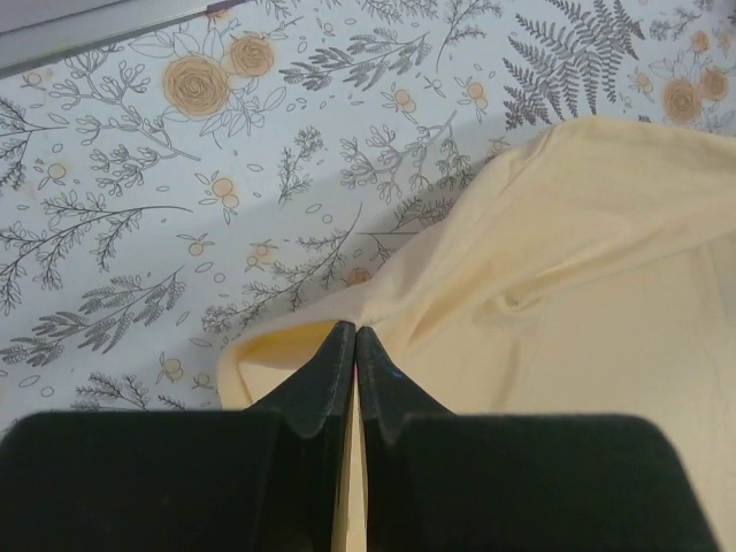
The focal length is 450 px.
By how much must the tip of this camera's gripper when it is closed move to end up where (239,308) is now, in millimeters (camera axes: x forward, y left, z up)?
(137, 74, 0)

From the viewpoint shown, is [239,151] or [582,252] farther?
[582,252]

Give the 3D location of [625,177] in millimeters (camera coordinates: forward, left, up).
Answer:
(338, -202, 78)

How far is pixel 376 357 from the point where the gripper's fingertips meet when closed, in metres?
0.040

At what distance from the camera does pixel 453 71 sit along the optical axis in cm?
32.5

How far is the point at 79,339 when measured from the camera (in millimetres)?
264

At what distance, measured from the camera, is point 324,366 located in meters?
0.103

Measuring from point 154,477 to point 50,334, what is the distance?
0.931 ft

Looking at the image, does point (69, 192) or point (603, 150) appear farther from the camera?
point (603, 150)

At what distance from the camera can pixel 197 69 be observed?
282 mm

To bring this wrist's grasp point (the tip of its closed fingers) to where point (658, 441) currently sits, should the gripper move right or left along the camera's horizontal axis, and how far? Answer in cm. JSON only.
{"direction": "right", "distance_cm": 2.4}

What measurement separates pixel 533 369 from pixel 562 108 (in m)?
0.202

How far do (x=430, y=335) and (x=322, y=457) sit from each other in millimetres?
266

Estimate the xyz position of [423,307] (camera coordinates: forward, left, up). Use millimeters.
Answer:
(298, -43, -18)

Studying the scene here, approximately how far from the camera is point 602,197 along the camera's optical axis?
33.2cm

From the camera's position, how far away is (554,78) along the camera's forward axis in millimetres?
347

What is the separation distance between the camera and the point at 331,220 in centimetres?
30.2

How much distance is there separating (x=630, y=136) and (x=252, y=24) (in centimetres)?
28.8

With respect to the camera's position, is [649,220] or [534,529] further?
[649,220]

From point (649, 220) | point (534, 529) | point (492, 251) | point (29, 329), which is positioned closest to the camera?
point (534, 529)

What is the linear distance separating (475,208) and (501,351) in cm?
10.2

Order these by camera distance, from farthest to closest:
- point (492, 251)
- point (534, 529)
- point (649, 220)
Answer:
point (649, 220), point (492, 251), point (534, 529)

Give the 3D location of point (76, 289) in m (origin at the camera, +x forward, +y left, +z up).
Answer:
(0.264, 0.167, -0.005)

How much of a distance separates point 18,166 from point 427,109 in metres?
0.259

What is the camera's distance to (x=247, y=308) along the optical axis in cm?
28.8

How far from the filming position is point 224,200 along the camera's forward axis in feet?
0.936

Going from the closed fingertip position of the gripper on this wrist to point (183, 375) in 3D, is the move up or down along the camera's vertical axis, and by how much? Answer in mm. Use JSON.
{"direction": "down", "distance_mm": 41}
